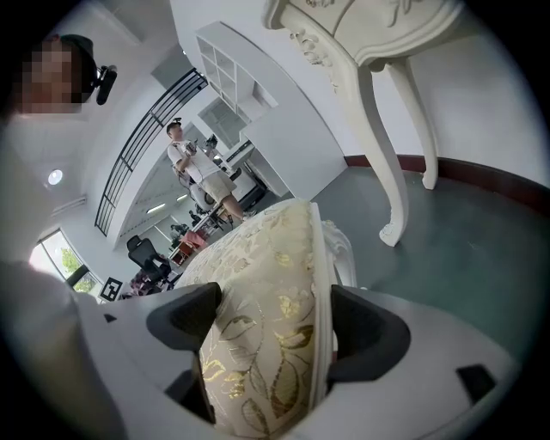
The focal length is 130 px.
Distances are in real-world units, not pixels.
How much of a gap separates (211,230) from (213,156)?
7.033 ft

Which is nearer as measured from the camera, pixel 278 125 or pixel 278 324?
pixel 278 324

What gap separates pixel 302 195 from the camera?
1.03 m

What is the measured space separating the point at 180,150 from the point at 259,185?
4.685 feet

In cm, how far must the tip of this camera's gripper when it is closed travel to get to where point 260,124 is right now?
101.4

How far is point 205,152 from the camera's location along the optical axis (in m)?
1.46

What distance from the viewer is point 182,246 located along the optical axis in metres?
3.06

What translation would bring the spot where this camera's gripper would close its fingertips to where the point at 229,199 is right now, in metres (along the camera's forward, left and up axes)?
(1.447, 0.536, 0.323)

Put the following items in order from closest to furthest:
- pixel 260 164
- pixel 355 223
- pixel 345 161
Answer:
pixel 355 223 → pixel 345 161 → pixel 260 164

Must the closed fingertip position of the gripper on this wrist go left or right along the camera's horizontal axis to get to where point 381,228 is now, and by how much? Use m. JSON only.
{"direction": "right", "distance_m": 0.481}

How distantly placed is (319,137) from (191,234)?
3.35m

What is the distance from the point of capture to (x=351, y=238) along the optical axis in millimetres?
551

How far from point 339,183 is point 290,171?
404mm

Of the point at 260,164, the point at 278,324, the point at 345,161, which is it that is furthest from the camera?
the point at 260,164

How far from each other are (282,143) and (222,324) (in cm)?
103.0

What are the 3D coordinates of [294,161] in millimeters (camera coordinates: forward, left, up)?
(929, -163, 460)

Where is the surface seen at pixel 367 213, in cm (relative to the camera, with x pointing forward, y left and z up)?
(57.7, -48.1, 4.1)

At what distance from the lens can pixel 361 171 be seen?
851 millimetres

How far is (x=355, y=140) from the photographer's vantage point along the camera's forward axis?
0.76m

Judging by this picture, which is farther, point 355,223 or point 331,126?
point 331,126

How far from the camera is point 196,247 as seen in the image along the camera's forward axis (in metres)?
3.11

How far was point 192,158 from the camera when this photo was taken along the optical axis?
1291 millimetres

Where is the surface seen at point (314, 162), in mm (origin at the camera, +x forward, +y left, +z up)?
(967, -339, 473)

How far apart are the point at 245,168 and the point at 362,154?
6.326 feet

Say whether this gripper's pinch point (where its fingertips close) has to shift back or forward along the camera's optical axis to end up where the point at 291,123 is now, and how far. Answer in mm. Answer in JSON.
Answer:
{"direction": "forward", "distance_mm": 724}

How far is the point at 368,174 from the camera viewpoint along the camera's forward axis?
773 mm

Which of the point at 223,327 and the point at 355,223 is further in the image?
the point at 355,223
